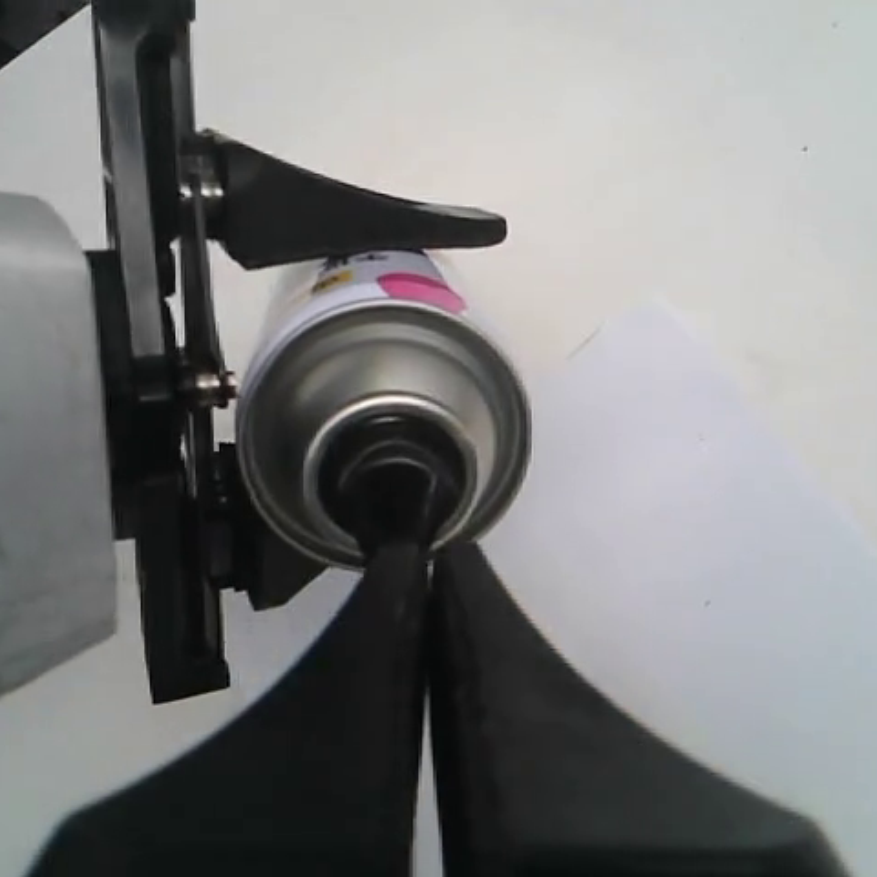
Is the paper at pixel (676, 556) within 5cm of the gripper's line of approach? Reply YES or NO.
NO.

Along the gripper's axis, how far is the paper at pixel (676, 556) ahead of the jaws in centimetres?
17.0cm.

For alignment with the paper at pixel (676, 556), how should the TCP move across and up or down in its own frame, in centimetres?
Right by 8.9cm / down by 8.4cm.

